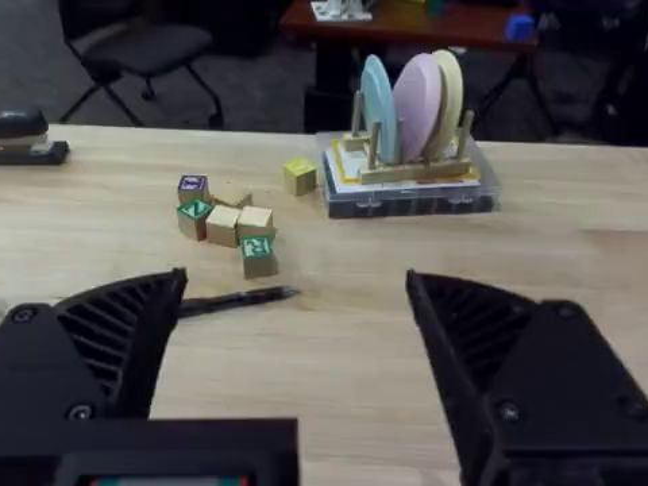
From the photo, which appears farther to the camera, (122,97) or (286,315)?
(122,97)

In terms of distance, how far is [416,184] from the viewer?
550 millimetres

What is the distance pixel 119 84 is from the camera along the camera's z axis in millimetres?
2634

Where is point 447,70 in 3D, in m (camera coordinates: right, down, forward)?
(0.122, -0.172, 0.499)

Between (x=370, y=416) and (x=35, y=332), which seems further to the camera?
(x=370, y=416)

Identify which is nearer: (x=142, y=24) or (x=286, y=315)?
(x=286, y=315)

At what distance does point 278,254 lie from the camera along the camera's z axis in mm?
511

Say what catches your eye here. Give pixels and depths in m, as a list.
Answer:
- pen (239, 301): 0.454 m

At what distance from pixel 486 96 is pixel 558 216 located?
2145 mm

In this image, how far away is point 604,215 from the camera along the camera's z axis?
0.584m

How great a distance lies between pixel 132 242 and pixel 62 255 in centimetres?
7.1

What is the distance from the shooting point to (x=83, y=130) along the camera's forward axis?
0.671 meters

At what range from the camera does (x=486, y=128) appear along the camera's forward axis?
7.849 feet

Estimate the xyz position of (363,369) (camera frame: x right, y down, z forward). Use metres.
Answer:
(0.033, 0.105, 0.416)

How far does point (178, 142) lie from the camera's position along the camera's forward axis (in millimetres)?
658

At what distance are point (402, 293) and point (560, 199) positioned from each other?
0.848 ft

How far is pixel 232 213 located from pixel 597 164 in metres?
0.481

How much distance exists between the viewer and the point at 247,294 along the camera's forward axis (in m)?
0.457
